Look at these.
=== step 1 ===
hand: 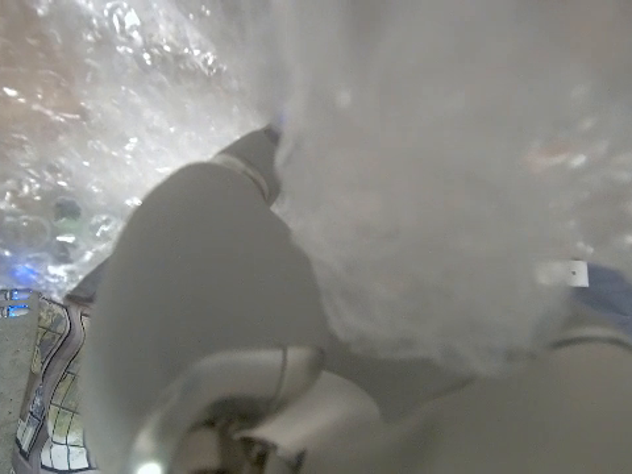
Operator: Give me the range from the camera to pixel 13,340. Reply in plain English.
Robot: The camera is 0.816 m from pixel 13,340.
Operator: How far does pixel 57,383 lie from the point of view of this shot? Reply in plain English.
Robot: Around 0.749 m.
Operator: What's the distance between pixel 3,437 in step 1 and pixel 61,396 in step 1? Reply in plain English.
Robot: Around 0.306 m, point to point.
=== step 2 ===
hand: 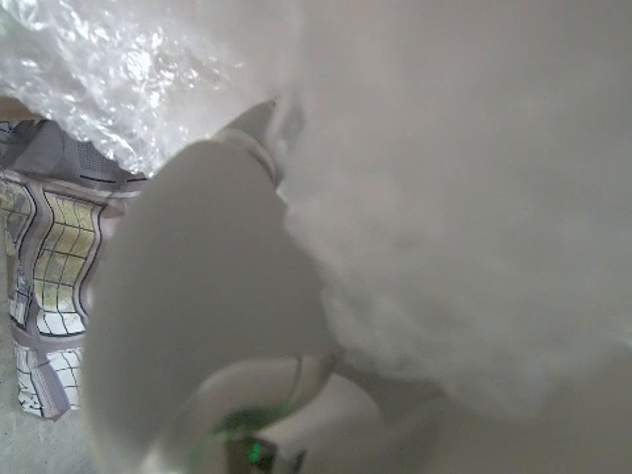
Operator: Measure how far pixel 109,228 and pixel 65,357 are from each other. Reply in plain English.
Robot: About 0.406 m apart.
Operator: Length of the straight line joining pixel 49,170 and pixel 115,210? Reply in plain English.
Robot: Looks like 0.238 m.
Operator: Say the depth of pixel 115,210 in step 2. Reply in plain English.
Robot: The camera is 0.733 m from pixel 115,210 in step 2.
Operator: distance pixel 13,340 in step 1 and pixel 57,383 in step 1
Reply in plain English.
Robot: Roughly 0.235 m.
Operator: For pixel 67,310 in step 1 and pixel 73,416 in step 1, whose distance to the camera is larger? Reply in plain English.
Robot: Pixel 67,310 in step 1, by depth.
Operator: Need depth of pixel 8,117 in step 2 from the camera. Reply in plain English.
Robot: 0.734 m, roughly.
